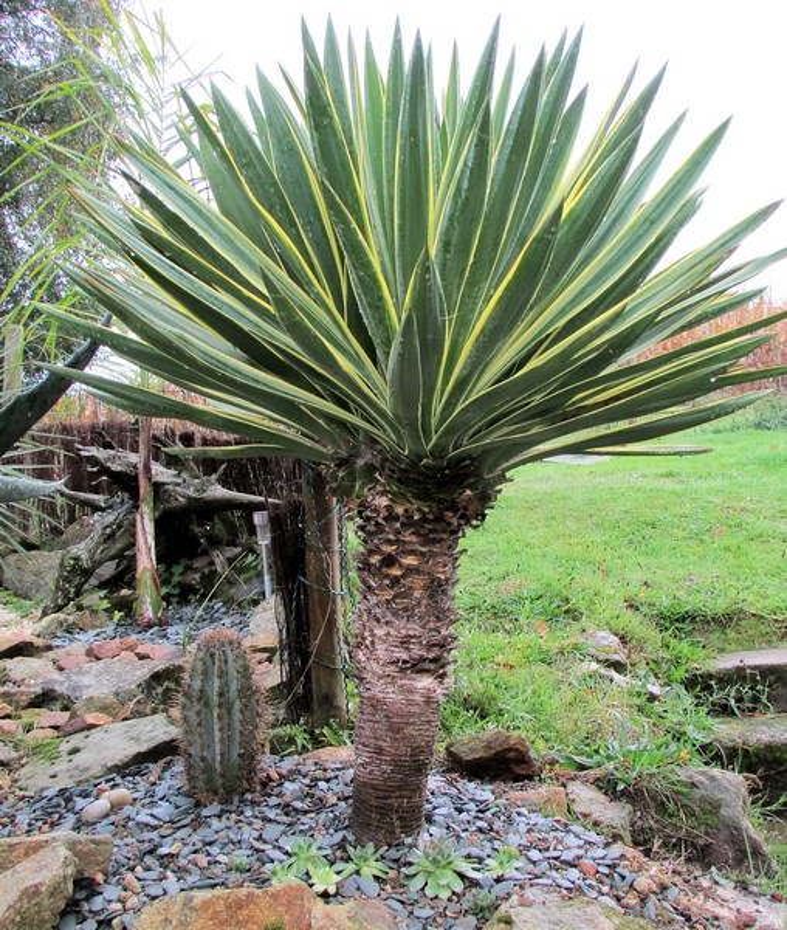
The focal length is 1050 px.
### For my depth test, please say which of the stone slab @ (103, 752) and the rock @ (261, 910) is the farther object.
the stone slab

### Quick question, how long is the rock @ (261, 910) (feet)?
1.0 ft

### Camera-to-moss-covered rock @ (701, 819) range (feet)?
6.6 ft

